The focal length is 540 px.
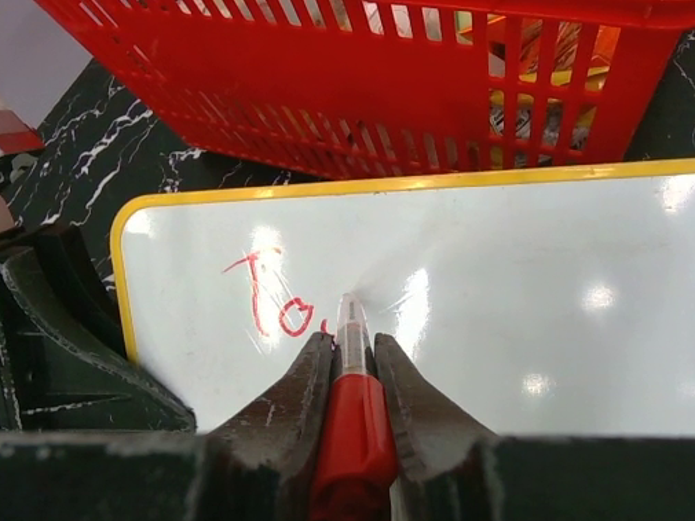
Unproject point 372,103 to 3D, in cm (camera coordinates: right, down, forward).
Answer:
(1.6, -9.7, 33.7)

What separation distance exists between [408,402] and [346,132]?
0.316 meters

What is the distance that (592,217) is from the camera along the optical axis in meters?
0.210

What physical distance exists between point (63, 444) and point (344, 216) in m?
0.213

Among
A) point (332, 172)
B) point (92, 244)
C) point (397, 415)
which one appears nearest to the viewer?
point (397, 415)

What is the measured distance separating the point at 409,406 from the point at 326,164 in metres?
0.370

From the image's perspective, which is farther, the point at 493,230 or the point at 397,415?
the point at 493,230

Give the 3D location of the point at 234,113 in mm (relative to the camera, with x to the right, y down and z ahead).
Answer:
(-89, -116, 433)

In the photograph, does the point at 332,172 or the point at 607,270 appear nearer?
the point at 607,270

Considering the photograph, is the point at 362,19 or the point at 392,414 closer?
the point at 392,414

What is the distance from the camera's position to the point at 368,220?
0.791 feet

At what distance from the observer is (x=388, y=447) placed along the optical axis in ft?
0.268

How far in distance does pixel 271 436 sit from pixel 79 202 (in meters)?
0.556

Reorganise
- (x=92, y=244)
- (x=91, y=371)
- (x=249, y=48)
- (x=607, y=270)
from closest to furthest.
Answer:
(x=607, y=270) → (x=91, y=371) → (x=249, y=48) → (x=92, y=244)

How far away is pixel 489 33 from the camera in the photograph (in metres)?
0.246

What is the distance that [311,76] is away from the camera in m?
0.338

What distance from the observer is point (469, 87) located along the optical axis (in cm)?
28.3

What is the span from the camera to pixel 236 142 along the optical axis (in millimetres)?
486

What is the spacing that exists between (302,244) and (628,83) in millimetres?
161

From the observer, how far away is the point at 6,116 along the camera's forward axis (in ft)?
0.838

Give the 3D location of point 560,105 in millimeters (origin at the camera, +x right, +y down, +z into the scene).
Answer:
(106, -77, 267)

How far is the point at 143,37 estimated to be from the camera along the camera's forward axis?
37.9 cm

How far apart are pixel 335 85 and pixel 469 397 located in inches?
8.09
